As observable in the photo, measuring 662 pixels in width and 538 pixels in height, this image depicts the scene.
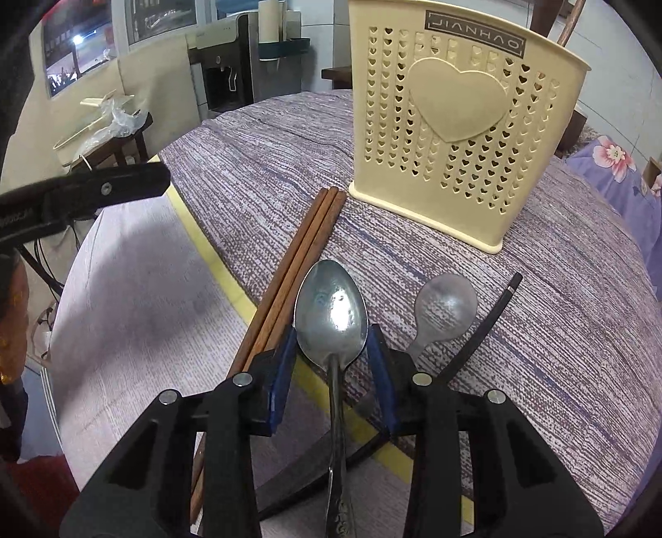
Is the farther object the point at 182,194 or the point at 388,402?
the point at 182,194

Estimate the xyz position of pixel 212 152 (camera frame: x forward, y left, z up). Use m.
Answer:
(0.256, 0.141, 0.136)

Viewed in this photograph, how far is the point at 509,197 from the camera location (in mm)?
128

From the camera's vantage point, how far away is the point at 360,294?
0.132 m

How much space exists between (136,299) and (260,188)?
0.446ft

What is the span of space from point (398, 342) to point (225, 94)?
1.086 metres

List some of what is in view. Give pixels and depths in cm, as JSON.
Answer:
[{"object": "steel spoon", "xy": [331, 311], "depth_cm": 11.9}]

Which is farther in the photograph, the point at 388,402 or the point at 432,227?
the point at 432,227

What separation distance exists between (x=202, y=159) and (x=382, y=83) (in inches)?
8.93

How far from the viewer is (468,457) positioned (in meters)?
0.085

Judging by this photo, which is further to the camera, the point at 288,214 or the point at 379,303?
the point at 288,214

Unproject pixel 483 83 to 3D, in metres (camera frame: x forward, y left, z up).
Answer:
(0.088, -0.078, 0.095)

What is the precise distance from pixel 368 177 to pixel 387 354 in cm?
13.6

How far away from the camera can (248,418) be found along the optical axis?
6.3 cm

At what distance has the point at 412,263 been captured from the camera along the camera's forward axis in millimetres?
159

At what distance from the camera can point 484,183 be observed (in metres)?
0.134

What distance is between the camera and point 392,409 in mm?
66

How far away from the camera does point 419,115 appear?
125 millimetres
